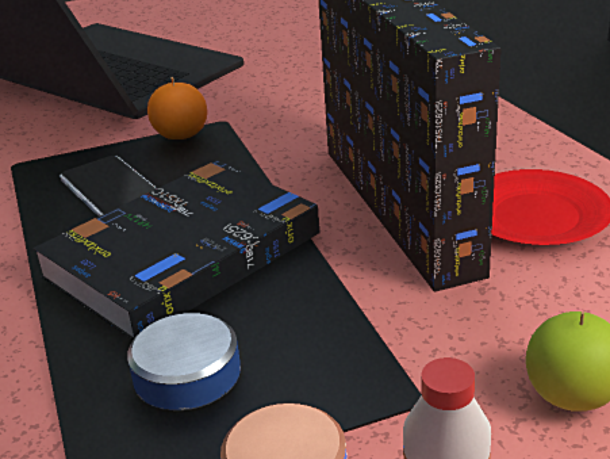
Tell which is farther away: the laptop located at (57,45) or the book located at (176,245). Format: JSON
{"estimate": "laptop"}
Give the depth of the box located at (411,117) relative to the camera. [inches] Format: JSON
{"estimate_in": 29.8}
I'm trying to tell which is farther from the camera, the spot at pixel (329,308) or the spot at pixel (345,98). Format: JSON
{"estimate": "spot at pixel (345,98)"}
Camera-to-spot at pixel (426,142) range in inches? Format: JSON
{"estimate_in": 29.0}
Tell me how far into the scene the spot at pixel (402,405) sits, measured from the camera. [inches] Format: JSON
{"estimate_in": 26.5}
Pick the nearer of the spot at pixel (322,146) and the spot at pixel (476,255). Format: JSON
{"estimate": "spot at pixel (476,255)"}
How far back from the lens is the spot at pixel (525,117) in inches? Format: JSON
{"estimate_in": 43.0}
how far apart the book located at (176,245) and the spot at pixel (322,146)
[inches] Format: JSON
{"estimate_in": 11.5}
